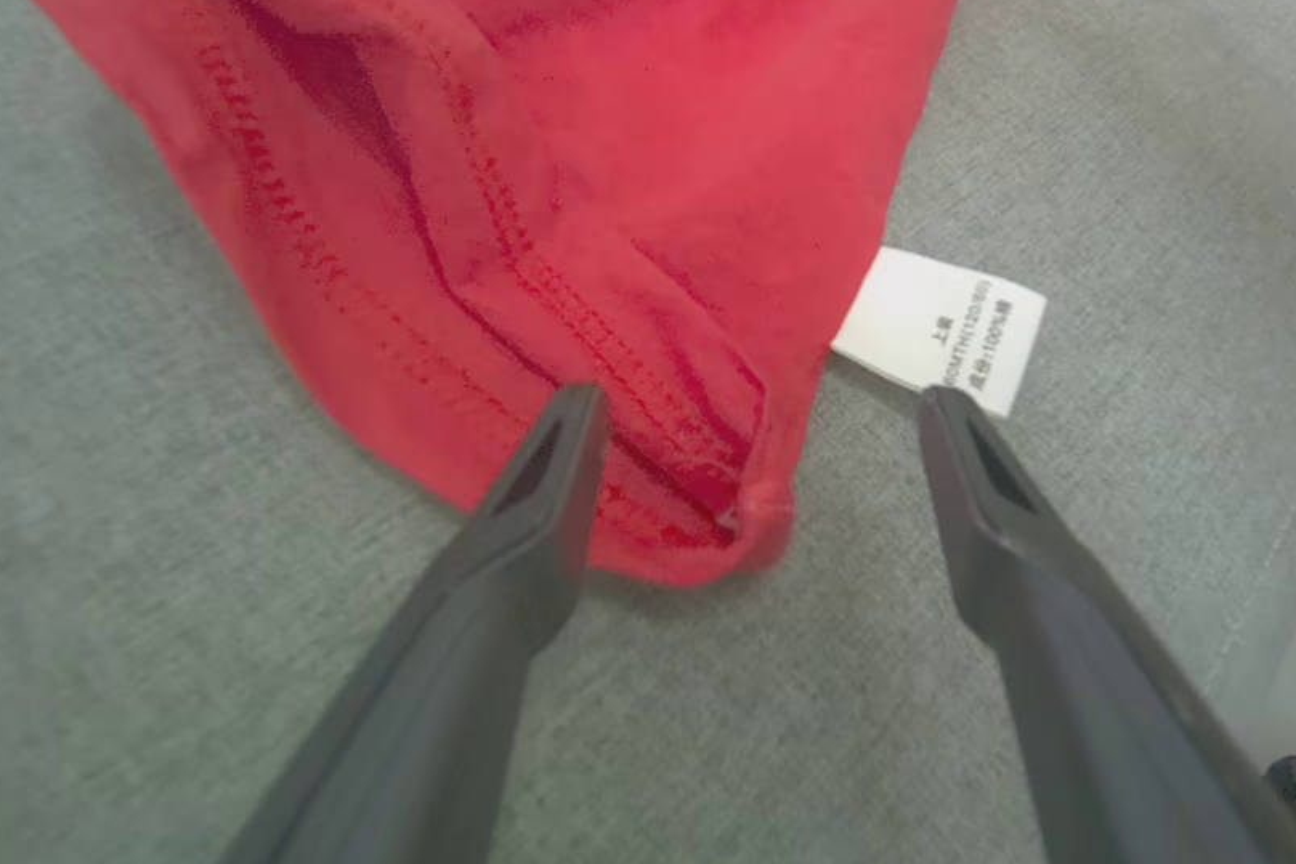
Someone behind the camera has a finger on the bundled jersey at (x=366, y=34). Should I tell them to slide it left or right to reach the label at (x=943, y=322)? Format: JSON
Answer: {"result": "right"}
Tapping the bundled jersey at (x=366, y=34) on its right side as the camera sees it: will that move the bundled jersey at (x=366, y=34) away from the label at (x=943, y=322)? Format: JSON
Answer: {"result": "yes"}
